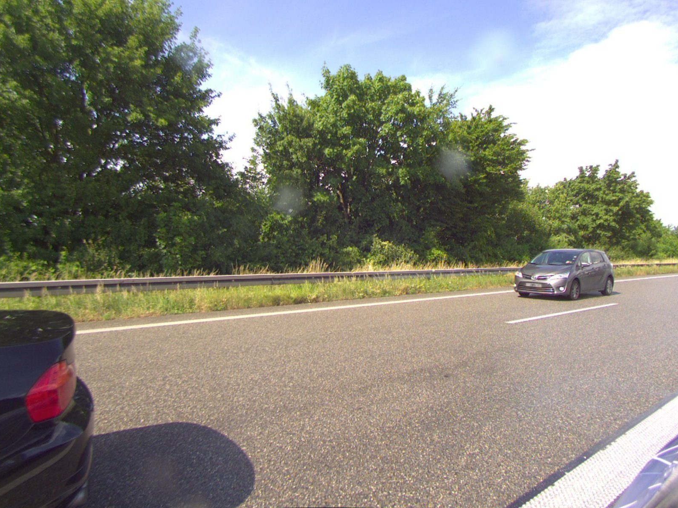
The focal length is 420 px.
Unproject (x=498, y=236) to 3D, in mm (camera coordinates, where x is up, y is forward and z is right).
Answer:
(1014, 25856, 9726)

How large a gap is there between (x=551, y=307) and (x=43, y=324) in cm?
1153

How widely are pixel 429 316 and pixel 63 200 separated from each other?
34.7 feet

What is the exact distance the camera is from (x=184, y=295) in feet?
33.6

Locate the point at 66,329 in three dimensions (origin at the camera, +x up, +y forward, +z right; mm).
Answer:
(-1281, 7238, -4758)

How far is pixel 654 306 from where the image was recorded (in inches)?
453

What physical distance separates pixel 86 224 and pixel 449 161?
15.5 metres

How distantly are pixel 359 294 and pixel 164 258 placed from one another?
6.10 meters

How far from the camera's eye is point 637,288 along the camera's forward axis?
55.8 ft

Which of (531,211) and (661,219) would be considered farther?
(661,219)

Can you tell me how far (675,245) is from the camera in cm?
4627

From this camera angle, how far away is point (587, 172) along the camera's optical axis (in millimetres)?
37766

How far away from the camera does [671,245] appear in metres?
45.7

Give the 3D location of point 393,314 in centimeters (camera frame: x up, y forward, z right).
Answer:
(-131, 945, 122)

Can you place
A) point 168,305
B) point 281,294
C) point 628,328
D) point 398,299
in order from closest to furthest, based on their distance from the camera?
point 628,328
point 168,305
point 281,294
point 398,299

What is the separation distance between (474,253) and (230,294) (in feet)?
52.2

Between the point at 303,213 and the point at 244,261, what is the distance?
3.44m

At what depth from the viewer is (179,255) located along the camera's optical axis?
511 inches

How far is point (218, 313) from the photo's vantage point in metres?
9.50

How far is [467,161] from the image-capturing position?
22.9 metres

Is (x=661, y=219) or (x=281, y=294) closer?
(x=281, y=294)

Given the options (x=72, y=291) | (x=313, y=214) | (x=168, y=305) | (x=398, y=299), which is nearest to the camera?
(x=72, y=291)

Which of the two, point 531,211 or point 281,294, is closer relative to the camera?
point 281,294
